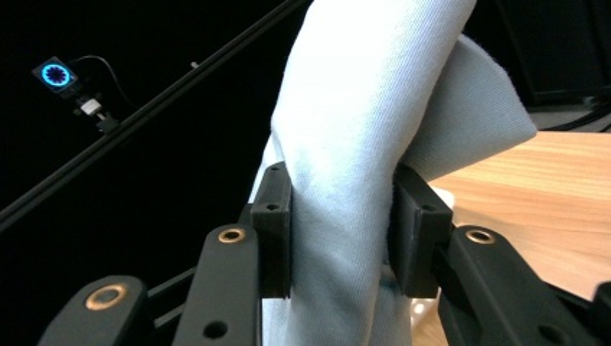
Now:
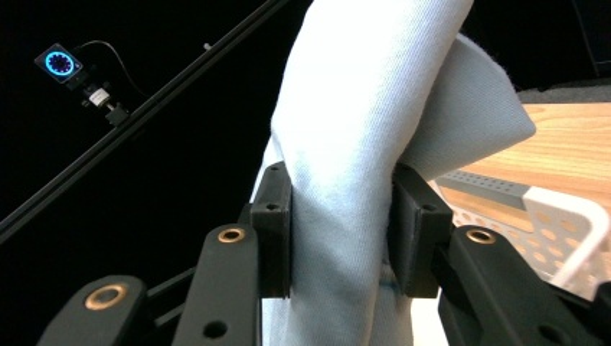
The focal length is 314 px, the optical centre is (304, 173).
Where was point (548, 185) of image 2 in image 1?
[453, 186]
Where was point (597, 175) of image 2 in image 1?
[481, 179]
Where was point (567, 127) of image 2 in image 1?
hidden
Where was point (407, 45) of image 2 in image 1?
moved
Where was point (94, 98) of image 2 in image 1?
[86, 108]
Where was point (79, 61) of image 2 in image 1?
[75, 73]
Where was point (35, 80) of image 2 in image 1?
[32, 88]
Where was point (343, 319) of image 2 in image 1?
moved
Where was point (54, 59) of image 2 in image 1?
[50, 71]
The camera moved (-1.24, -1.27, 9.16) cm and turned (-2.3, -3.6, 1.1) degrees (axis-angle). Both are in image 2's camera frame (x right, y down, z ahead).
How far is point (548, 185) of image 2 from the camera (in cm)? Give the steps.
In image 1: (453, 186)
Lens distortion: small
Without the rotation = (453, 186) rotated by (2.3, 3.6, -1.1) degrees = (478, 170)
Shift in x = 478 - 548 = -70 px
Pixels from centre = 478 - 304 = 174 px
Depth = (focal length × move right - pixels from centre × move ahead) / shift = (314 × (-1.24) - 174 × 9.16) / (-70) = (-389.36 - 1593.84) / (-70) = -1983.2 / (-70) = 28.3 cm
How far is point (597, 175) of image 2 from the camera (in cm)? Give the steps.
In image 1: (481, 179)
Lens distortion: small
Without the rotation = (481, 179) rotated by (2.3, 3.6, -1.1) degrees = (508, 163)
Shift in x = 508 - 597 = -89 px
Pixels from centre = 508 - 304 = 204 px
Depth = (focal length × move right - pixels from centre × move ahead) / shift = (314 × (-1.24) - 204 × 9.16) / (-89) = (-389.36 - 1868.64) / (-89) = -2258 / (-89) = 25.4 cm
